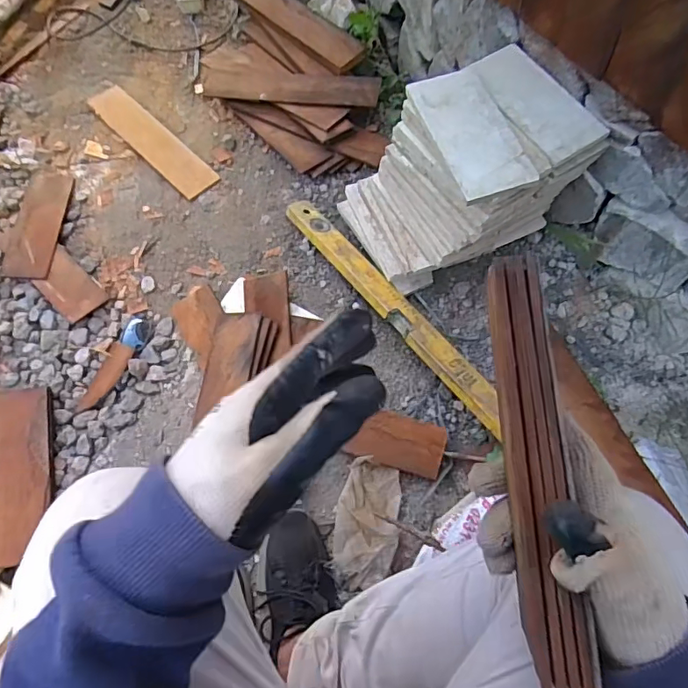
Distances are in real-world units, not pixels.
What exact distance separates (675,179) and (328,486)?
2.112 feet

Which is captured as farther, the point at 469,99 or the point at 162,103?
the point at 162,103

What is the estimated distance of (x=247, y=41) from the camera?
117.5 centimetres

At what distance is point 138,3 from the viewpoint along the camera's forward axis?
4.071ft

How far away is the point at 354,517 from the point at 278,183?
0.64m

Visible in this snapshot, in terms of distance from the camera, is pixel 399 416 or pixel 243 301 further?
pixel 243 301

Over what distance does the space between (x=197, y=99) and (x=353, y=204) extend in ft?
1.59

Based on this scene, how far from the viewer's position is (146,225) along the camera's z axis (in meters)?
0.97

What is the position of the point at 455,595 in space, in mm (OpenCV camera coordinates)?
(100, 227, 458)

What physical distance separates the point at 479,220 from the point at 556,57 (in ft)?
0.88

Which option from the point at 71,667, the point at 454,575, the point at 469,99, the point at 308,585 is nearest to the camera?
the point at 71,667

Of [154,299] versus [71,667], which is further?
[154,299]

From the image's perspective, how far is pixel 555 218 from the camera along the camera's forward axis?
85.9cm

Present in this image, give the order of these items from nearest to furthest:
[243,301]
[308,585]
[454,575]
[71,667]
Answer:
[71,667] < [454,575] < [308,585] < [243,301]

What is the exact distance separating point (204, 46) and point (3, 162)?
1.679 feet

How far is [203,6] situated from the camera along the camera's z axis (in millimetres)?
1245

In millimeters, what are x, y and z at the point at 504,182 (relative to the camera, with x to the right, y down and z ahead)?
(200, -201, 634)

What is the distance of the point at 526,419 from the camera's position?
0.29 metres

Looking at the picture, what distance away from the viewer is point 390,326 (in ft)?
2.78

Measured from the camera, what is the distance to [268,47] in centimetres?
113.7

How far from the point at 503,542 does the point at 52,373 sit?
776 millimetres

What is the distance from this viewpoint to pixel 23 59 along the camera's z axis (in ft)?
3.77

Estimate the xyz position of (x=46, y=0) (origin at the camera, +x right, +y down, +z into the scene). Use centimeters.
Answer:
(-73.5, -84.8, 125.3)
